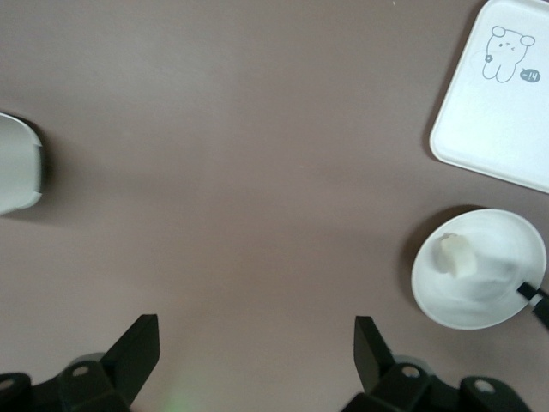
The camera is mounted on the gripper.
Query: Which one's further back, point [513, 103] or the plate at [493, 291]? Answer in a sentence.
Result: Of the pair point [513, 103] and the plate at [493, 291], the one farther out is the plate at [493, 291].
